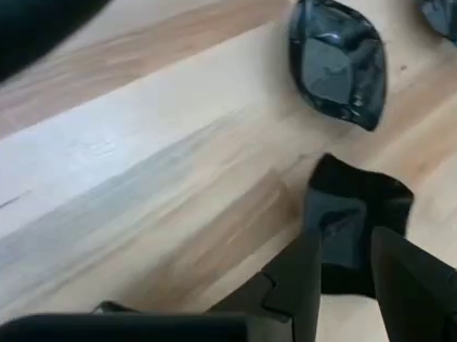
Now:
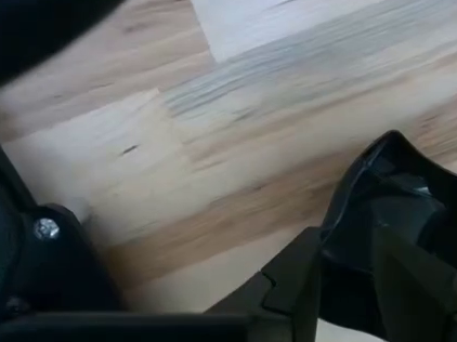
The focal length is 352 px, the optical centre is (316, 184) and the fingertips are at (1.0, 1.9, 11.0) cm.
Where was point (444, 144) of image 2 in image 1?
[187, 282]
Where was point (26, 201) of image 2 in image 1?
out of view
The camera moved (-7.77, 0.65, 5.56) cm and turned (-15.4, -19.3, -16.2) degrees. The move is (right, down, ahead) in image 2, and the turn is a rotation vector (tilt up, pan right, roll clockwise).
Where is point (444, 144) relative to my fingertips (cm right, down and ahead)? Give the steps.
Same point in image 1: (187, 282)
Lens distortion: small
With the camera's turn undone = (187, 282) rotated by (15.4, 19.3, 16.2) degrees = (305, 162)
Shift in x = 305 − 444 = -139 px
Pixels from centre = 305 − 316 = -11 px
Depth = (focal length × move right − pixels from centre × move ahead) ÷ shift = (352 × (-7.77) − (-11) × 5.56) ÷ (-139) = (-2735.04 − (-61.16)) ÷ (-139) = -2673.88 ÷ (-139) = 19.2 cm
Right of the camera = (x − centre x) × depth ÷ focal length = (444 − 316) × 19.2 ÷ 352 = 7.0 cm
Down from the camera = (y − centre y) × depth ÷ focal length = (144 − 184) × 19.2 ÷ 352 = -2.2 cm
Offset = (right, down, depth) − fingertips = (7.0, -2.2, 19.2) − (1.0, 1.9, 11.0) = (6.0, -4.1, 8.2) cm
Between the fingers? no
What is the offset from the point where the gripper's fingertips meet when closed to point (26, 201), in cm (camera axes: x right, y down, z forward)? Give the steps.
Same point in image 1: out of view, so can't triangulate
Depth by eye ≈ 15.7 cm
Right of the camera ≈ -13.1 cm
Down from the camera ≈ 0.8 cm
Offset = (right, down, depth) − fingertips = (-13.1, 0.8, 15.7) − (1.0, 1.9, 11.0) = (-14.1, -1.1, 4.7) cm
Between the fingers? no
